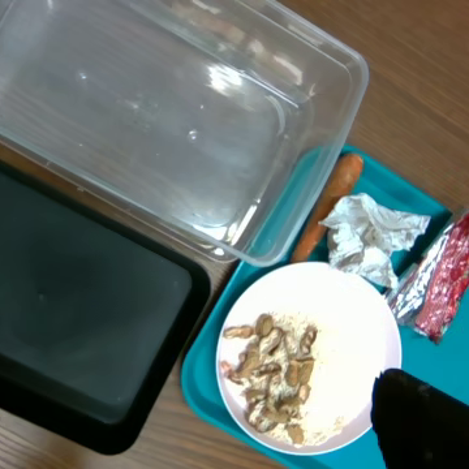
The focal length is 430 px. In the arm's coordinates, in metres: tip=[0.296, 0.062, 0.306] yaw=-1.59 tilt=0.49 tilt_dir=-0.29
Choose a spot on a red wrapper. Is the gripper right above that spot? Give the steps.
Red wrapper: at (425, 298)
Where the gripper would land: (125, 276)
Error right in the image ≈ 0.286 m
Error up in the image ≈ -0.020 m
Image right, in the arm's axes = (cos(yaw), sin(yaw)) = (cos(-1.59), sin(-1.59)) = (-0.019, -1.000)
Image up, in the arm's axes = (-sin(yaw), cos(yaw)) = (1.000, -0.019)
Move = error right × image right + error up × image up = 0.286 × (-0.019, -1.000) + (-0.020) × (1.000, -0.019) = (-0.025, -0.286) m
Target = tip + move = (0.296, 0.062) + (-0.025, -0.286) = (0.271, -0.224) m
Distance to move = √((-0.025)² + (-0.286)²) = 0.287 m
Lined up (within 0.02 m)? 0.287 ≥ 0.02, so no
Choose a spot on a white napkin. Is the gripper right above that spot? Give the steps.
White napkin: at (373, 229)
Where the gripper would land: (125, 276)
Error right in the image ≈ 0.223 m
Error up in the image ≈ 0.046 m
Image right, in the arm's axes = (cos(yaw), sin(yaw)) = (cos(-1.59), sin(-1.59)) = (-0.019, -1.000)
Image up, in the arm's axes = (-sin(yaw), cos(yaw)) = (1.000, -0.019)
Move = error right × image right + error up × image up = 0.223 × (-0.019, -1.000) + 0.046 × (1.000, -0.019) = (0.042, -0.224) m
Target = tip + move = (0.296, 0.062) + (0.042, -0.224) = (0.338, -0.162) m
Distance to move = √(0.042² + (-0.224)²) = 0.228 m
Lined up (within 0.02 m)? 0.228 ≥ 0.02, so no
